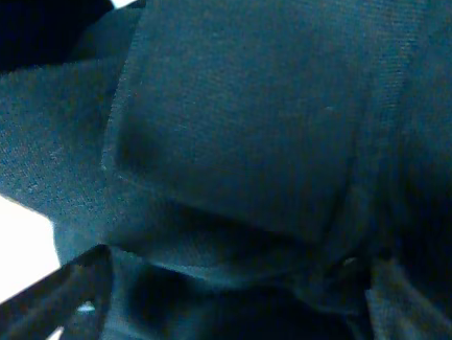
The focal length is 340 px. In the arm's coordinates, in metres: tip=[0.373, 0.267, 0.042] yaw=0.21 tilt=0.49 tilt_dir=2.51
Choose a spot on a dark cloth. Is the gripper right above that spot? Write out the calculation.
Dark cloth: at (256, 120)
Going straight down, the gripper lands at: (241, 274)
Error right in the picture: about 0.005 m
Error up in the picture: about 0.042 m
Picture right, in the arm's axes = (cos(yaw), sin(yaw)) = (cos(0.21), sin(0.21)) = (0.978, 0.208)
Picture up, in the arm's axes = (-sin(yaw), cos(yaw)) = (-0.208, 0.978)
Move = error right * picture right + error up * picture up = 0.005 * (0.978, 0.208) + 0.042 * (-0.208, 0.978) = (-0.004, 0.042) m
Goal = tip + move = (0.373, 0.267) + (-0.004, 0.042) = (0.369, 0.309) m
Distance to move = sqrt((-0.004)^2 + 0.042^2) = 0.042 m
Lined up (within 0.02 m)? 0.042 >= 0.02, so no
